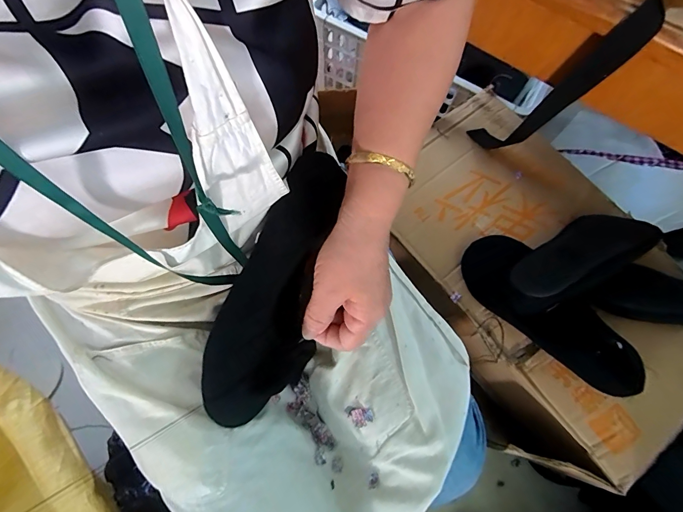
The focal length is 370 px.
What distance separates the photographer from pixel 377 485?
0.36 meters

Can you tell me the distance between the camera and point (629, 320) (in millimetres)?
490

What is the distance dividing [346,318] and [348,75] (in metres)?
0.21

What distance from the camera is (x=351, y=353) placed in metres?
0.37

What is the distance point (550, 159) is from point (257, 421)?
1.908ft

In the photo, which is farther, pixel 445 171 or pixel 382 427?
pixel 445 171

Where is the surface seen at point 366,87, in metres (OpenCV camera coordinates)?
(0.020, -0.138, 0.301)

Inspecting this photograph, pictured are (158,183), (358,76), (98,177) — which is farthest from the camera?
(358,76)

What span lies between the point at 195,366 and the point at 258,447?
0.10 meters

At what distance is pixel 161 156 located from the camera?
0.21 meters

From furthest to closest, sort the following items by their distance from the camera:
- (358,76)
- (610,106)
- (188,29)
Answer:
(610,106)
(358,76)
(188,29)

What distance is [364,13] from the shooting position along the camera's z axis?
0.28 metres

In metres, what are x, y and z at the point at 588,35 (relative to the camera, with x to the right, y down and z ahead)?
(0.246, -0.220, 0.374)

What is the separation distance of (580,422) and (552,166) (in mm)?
380

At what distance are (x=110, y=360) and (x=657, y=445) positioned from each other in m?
0.65

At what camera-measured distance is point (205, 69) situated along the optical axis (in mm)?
167

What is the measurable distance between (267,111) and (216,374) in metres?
0.22

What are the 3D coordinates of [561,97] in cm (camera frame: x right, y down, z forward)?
(25.8, -18.7, 44.1)

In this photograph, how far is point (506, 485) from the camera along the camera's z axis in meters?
0.74

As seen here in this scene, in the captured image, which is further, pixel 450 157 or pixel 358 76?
pixel 450 157

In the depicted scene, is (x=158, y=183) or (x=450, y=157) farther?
(x=450, y=157)

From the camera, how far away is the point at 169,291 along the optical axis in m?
0.34

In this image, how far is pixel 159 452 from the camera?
32.9 centimetres
